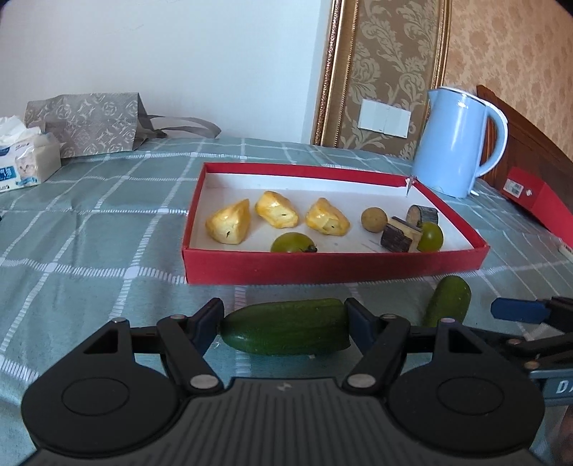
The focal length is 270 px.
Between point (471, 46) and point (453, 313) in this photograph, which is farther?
point (471, 46)

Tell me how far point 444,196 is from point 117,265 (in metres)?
0.577

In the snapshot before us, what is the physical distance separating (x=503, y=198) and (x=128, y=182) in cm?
95.1

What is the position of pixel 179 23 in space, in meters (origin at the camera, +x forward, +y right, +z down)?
(0.540, -0.297, -0.618)

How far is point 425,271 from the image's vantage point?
23.1cm

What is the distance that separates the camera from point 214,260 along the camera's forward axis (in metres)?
0.180

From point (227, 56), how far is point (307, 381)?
811 millimetres

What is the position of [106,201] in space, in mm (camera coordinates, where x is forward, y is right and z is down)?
(280, -221, -46)

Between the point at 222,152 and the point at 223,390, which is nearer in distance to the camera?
the point at 223,390

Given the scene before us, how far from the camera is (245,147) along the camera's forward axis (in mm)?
537

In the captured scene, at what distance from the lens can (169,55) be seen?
1.935 feet

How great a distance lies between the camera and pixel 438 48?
586mm

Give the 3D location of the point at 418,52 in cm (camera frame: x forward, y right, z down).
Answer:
(59.9, 41.8, -57.6)

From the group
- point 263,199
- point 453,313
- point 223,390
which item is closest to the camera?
point 223,390

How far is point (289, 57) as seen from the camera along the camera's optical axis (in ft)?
2.151

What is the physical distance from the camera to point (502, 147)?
1.376 ft

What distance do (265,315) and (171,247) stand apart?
0.135 m

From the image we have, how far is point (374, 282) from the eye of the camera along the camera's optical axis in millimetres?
225

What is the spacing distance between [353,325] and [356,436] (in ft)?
0.275

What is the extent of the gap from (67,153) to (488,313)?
2.299 ft

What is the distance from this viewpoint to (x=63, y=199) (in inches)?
10.74

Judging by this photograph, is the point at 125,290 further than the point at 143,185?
No

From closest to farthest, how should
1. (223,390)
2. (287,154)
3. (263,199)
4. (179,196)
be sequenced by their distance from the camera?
1. (223,390)
2. (263,199)
3. (179,196)
4. (287,154)
